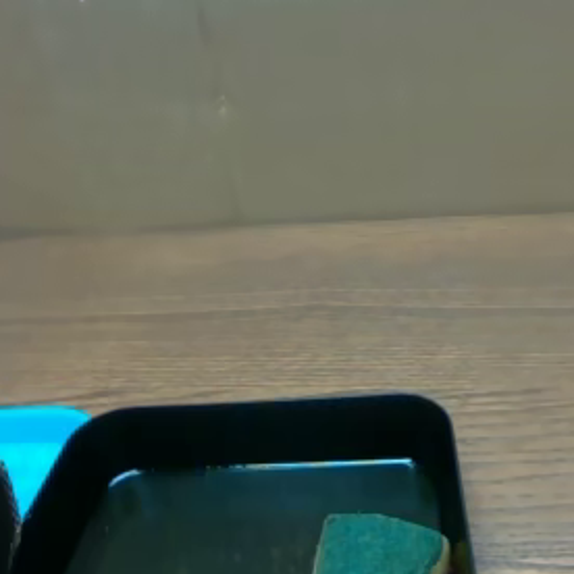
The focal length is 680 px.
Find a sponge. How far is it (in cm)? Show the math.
Pixel: (379, 562)
Opposite edges: (315, 569), (448, 569)
Apparent span = 448 − 315 = 133 px
True span ≈ 5.2 cm
Depth = focal length × true span ÷ apparent span = 680 × 5.2 ÷ 133 = 26.6 cm
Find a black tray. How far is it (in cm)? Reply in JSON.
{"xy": [190, 491], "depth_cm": 34.2}
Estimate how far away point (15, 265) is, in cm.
62.6
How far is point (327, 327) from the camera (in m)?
0.477
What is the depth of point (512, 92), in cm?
57.2
